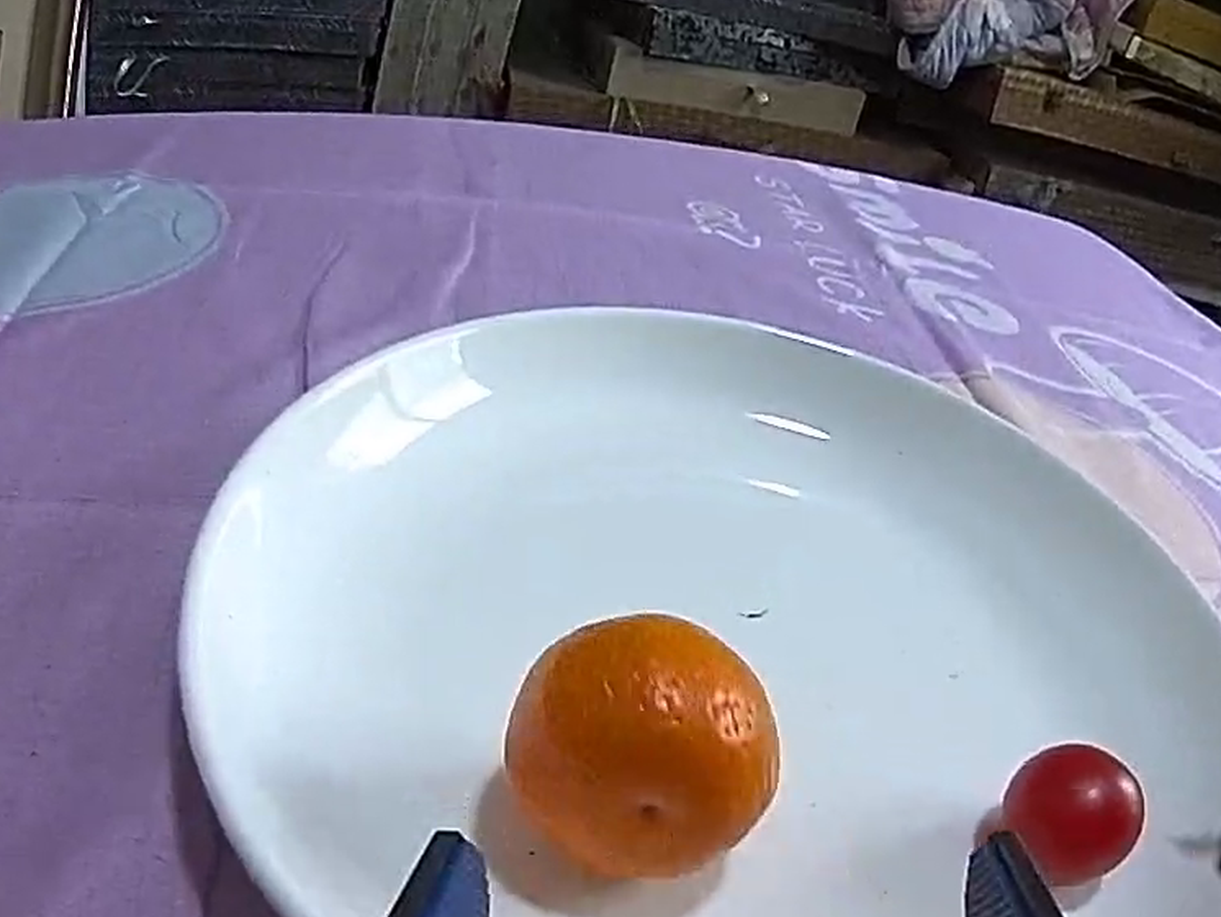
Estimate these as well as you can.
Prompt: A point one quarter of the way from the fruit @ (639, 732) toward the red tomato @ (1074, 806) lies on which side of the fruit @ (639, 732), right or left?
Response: Right

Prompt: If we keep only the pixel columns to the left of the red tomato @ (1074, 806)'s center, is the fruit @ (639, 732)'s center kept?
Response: Yes

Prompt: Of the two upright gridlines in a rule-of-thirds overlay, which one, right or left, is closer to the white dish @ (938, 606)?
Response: Right

